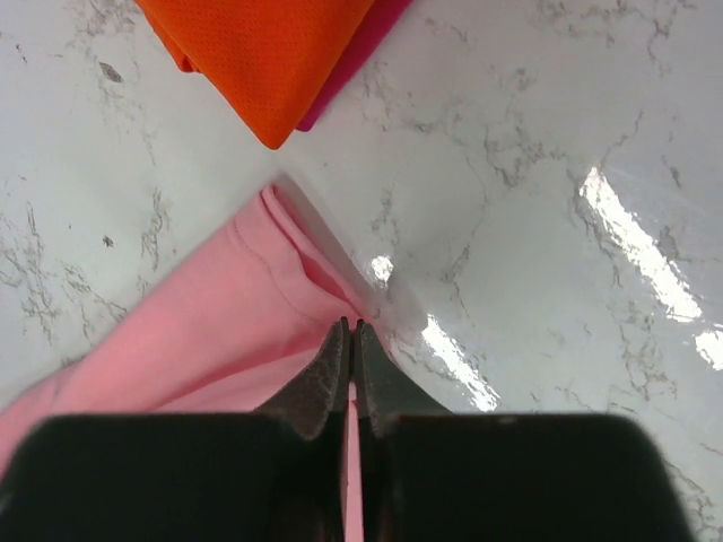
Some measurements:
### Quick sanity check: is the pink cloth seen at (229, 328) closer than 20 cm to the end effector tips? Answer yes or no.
Yes

